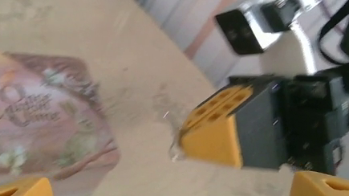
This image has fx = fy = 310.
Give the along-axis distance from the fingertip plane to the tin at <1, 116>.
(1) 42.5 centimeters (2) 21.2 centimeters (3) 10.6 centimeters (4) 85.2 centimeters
(2) 21.2 centimeters

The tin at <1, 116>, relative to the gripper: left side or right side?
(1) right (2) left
(2) left

